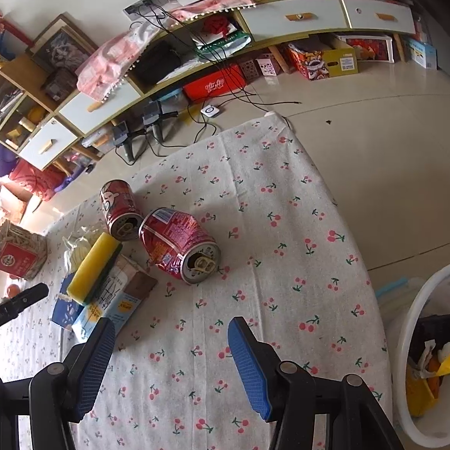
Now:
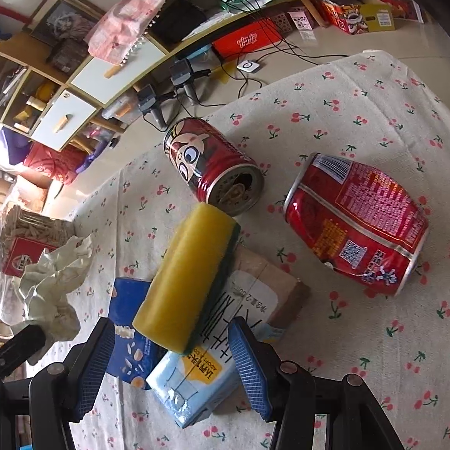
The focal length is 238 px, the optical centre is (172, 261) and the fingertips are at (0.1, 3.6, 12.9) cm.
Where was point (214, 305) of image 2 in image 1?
[103, 282]
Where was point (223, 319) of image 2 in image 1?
[105, 289]
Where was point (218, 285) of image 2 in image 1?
[105, 273]
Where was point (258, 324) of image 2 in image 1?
[118, 291]
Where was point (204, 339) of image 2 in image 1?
[97, 299]
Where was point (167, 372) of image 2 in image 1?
[81, 318]
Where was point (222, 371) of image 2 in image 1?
[101, 314]
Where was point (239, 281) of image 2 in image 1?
[114, 271]
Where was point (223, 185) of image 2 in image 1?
[119, 223]
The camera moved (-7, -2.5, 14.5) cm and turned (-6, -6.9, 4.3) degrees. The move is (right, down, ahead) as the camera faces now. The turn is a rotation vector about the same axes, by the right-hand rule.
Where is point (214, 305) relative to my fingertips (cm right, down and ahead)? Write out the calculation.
Match in image 1: (103, 282)
Lens distortion: small
Without the rotation = (103, 282) rotated by (6, 6.9, -4.3) degrees = (134, 261)
Parallax in x = 134 - 214 = -80 px
Pixels from centre = 134 - 172 = -38 px
Depth = (focal length × move right - pixels from centre × move ahead) / parallax = (238 × (-7) - (-38) × 14.5) / (-80) = (-1666 - (-551)) / (-80) = -1115 / (-80) = 13.9 cm
Right of the camera = (x - centre x) × depth / focal length = (214 - 172) × 13.9 / 238 = 2.5 cm
Down from the camera = (y - centre y) × depth / focal length = (305 - 261) × 13.9 / 238 = 2.6 cm
Offset = (right, down, depth) - fingertips = (2.5, 2.6, 13.9) - (0.1, 3.6, 12.9) = (2.4, -1.0, 1.0) cm
Between the fingers? maybe
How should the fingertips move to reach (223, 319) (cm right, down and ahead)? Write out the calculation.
Match in image 1: (105, 289)
Lens distortion: too large to triangulate
Depth ≈ 12.8 cm
Right of the camera ≈ 2.9 cm
Down from the camera ≈ 3.2 cm
Offset = (right, down, depth) - fingertips = (2.9, 3.2, 12.8) - (0.1, 3.6, 12.9) = (2.8, -0.4, -0.1) cm
Between the fingers? maybe
